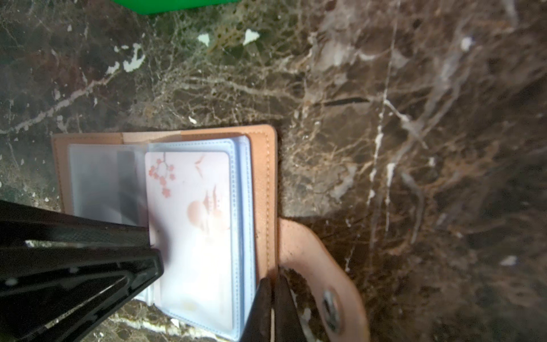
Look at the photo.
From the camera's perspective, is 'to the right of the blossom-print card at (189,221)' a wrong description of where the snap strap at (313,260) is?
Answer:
No.
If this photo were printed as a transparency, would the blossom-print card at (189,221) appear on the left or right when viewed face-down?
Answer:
Right.
